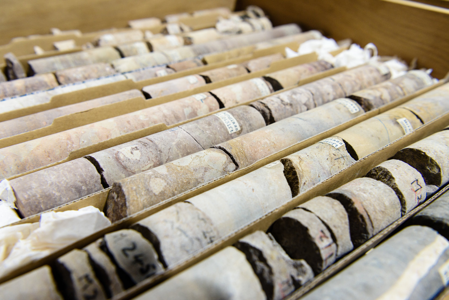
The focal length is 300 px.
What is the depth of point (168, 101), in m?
0.345
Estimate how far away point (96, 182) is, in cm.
24.8
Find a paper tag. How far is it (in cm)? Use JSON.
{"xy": [228, 121], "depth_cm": 30.4}
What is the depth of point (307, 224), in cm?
21.0
